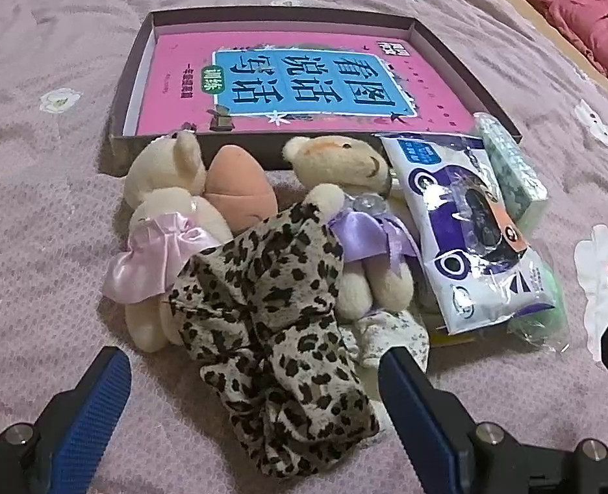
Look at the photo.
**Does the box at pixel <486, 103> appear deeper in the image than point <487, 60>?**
Nope

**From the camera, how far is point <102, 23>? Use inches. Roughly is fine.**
14 inches

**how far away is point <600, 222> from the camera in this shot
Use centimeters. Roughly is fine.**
29 centimeters

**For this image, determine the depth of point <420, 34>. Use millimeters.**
396 millimeters

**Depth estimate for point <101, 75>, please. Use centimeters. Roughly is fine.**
30 centimeters

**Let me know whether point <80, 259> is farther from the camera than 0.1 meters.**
Yep

